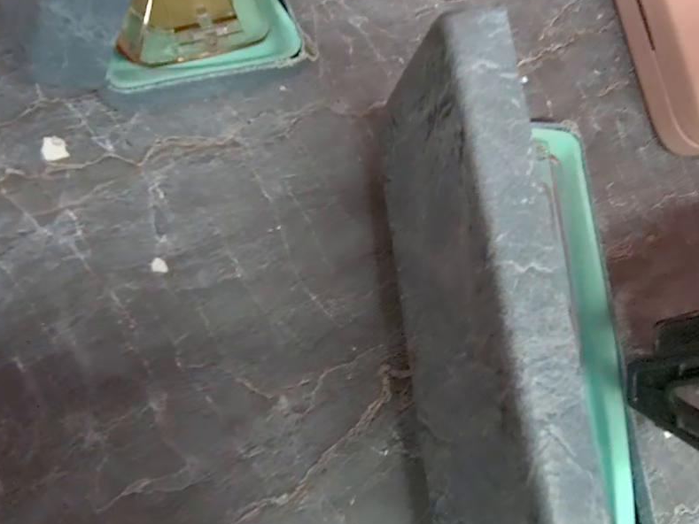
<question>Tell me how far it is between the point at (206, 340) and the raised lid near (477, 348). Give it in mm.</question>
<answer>91 millimeters</answer>
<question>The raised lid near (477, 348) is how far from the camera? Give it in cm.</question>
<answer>14.0 centimeters</answer>
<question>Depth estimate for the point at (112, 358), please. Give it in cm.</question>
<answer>18.9 centimeters</answer>
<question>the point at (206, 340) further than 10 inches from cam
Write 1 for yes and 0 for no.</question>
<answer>0</answer>
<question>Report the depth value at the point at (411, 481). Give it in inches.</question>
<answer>7.8 inches</answer>
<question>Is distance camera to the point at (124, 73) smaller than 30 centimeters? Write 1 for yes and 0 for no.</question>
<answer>1</answer>
